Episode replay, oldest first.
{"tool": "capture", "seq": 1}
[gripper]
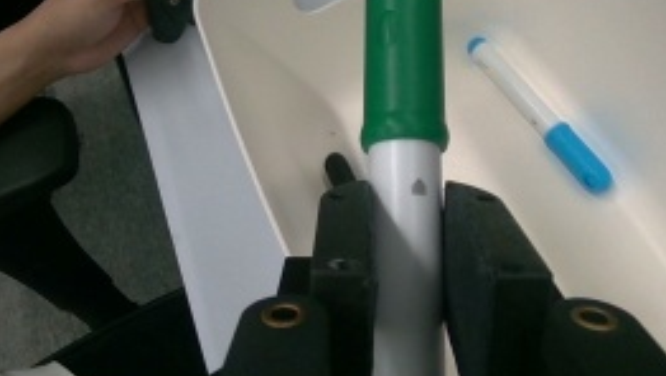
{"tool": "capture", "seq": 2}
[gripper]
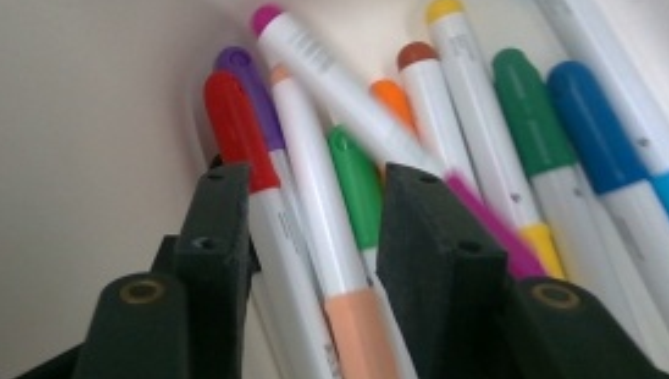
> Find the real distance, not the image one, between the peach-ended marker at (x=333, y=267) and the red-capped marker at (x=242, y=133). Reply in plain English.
The distance from the peach-ended marker at (x=333, y=267) to the red-capped marker at (x=242, y=133) is 2.2 inches.
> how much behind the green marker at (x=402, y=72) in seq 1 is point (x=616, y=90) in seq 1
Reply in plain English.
With the green marker at (x=402, y=72) in seq 1 set to zero depth, point (x=616, y=90) in seq 1 sits at 7.9 inches.
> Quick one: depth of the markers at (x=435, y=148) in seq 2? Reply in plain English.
The estimated depth of the markers at (x=435, y=148) in seq 2 from the camera is 7.5 inches.
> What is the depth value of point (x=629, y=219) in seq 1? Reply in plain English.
The estimated depth of point (x=629, y=219) in seq 1 from the camera is 12.1 inches.
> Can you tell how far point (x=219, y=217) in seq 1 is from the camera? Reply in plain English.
From the lens, point (x=219, y=217) in seq 1 is about 15.2 inches away.
